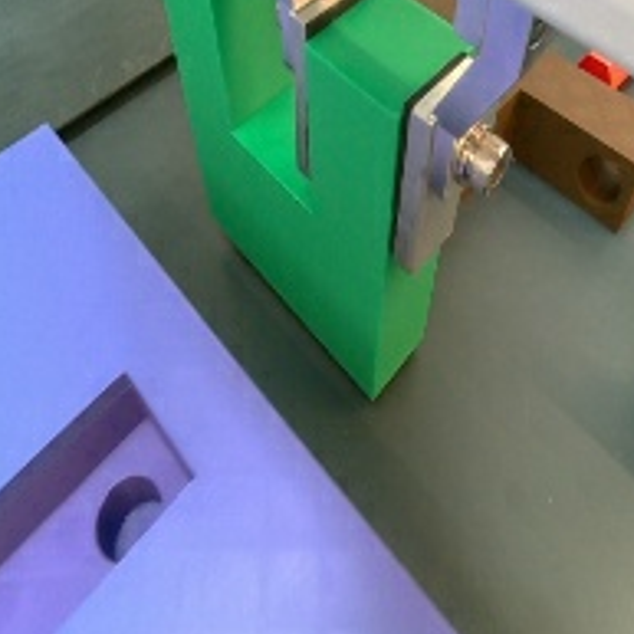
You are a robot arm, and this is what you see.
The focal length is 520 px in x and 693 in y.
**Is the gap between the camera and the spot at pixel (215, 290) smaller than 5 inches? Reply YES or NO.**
NO

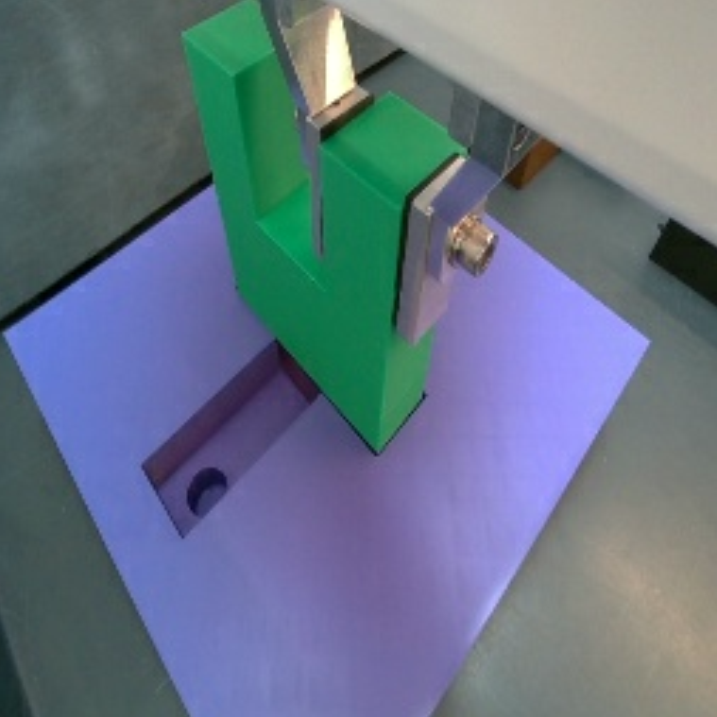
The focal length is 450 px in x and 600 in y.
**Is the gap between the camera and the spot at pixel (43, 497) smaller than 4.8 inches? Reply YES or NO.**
NO

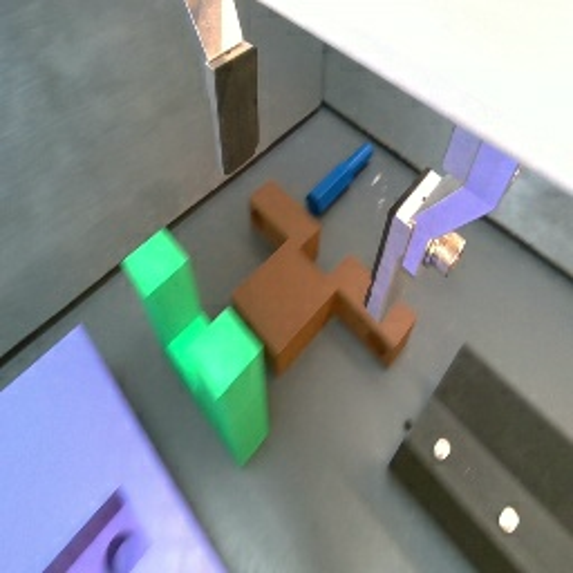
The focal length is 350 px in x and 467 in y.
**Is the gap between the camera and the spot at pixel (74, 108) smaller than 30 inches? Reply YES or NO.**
YES

